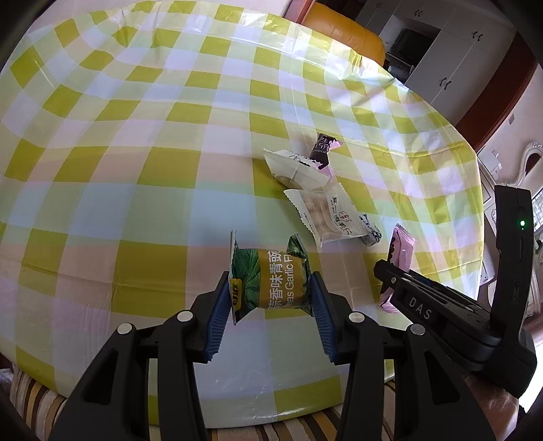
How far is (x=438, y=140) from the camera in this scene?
336 mm

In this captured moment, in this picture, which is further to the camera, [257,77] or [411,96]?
[411,96]

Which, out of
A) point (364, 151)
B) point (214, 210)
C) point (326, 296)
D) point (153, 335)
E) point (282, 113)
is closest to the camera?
point (153, 335)

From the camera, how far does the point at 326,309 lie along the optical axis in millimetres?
85

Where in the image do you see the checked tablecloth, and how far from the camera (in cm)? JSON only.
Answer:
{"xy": [136, 163], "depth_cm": 17.1}

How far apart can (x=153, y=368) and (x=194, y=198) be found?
0.462 ft

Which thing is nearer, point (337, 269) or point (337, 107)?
point (337, 269)

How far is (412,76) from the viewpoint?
4.627 feet

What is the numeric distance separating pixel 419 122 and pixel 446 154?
0.114 m

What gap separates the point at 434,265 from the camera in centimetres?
25.4

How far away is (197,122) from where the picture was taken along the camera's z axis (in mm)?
232

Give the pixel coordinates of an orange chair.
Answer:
(343, 34)

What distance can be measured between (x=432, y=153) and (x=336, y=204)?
34.6 cm

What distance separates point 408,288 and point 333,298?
0.190 ft

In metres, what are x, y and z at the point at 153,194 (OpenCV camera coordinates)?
(-0.104, -0.028, 0.161)

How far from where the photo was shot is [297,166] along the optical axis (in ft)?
0.605

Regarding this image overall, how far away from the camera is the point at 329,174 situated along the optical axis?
0.240 metres

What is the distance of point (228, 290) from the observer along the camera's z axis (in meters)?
0.103

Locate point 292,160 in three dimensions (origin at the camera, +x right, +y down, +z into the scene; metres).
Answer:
(0.018, -0.059, 0.184)
